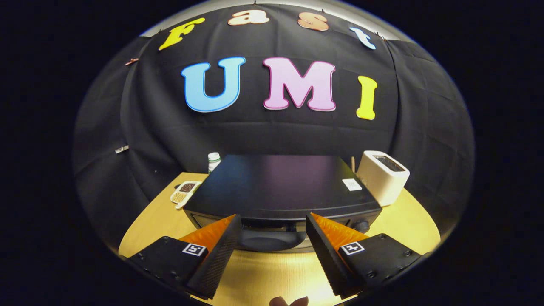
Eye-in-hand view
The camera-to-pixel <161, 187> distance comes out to 641 mm.
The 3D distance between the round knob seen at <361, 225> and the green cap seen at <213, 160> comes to 436 mm.
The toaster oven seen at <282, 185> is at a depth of 244 mm.
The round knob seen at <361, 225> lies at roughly 172 mm from the camera.
